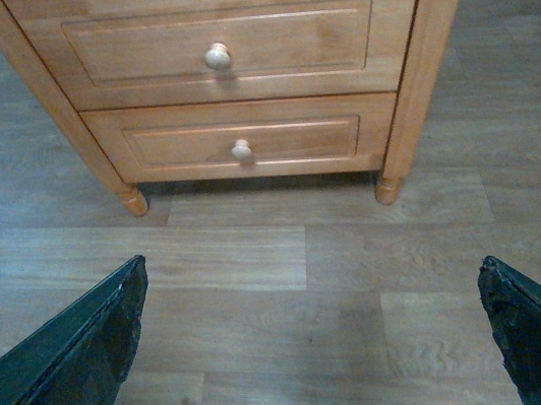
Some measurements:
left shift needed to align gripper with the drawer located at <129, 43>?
Yes
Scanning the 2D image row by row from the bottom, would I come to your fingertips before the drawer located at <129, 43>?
Yes.
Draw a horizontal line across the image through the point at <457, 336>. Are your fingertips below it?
No.
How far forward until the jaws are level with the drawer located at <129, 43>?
Still 33.1 centimeters.
